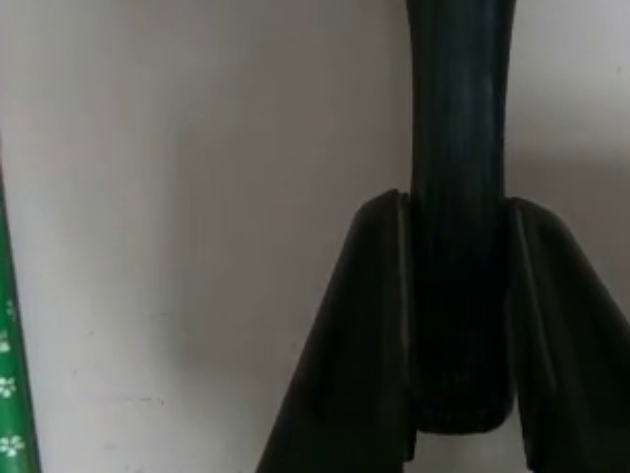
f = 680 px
Question: Estimate the distance between the camera and the spot at pixel (276, 63). Answer in cm. Round it.
Answer: approx. 15 cm

Question: How much distance separates the camera from the spot at pixel (322, 137) (cm)? Round it.
Answer: approx. 15 cm

Question: I need to know if the spot at pixel (108, 177) is closer than 20 cm to the camera. Yes or no?
Answer: yes

Question: How far into the scene is the spot at pixel (75, 283), counting from the camera (cm)? Round it.
Answer: approx. 16 cm

Question: Let me know the depth of the spot at pixel (220, 388). Answer in cm. Round it.
Answer: approx. 16 cm

Question: Check: the spot at pixel (34, 418) nearer than 8 cm to camera? Yes or no?
Answer: no

